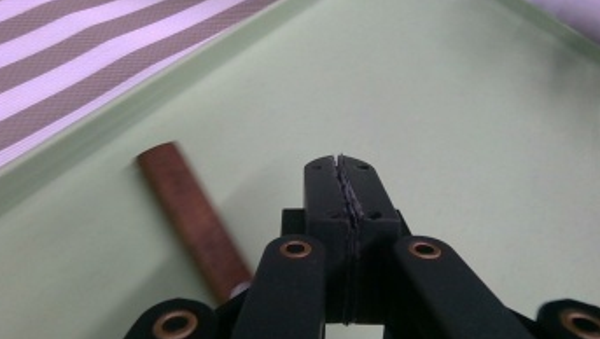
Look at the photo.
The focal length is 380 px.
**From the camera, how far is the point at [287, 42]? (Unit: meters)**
0.200 meters

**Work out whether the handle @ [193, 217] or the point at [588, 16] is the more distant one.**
The point at [588, 16]

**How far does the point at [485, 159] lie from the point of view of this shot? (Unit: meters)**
0.196 meters

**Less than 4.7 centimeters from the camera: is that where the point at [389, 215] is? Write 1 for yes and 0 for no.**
0

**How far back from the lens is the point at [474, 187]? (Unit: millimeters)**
183 millimeters

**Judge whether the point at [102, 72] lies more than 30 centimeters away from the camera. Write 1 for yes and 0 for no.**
0

